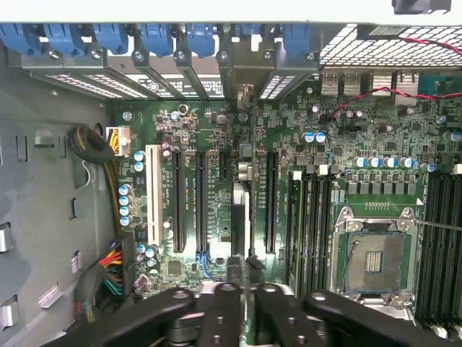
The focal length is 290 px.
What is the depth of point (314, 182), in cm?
24.7
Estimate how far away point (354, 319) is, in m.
0.086
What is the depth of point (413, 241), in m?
0.256
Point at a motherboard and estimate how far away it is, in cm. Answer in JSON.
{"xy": [334, 198], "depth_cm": 25.2}
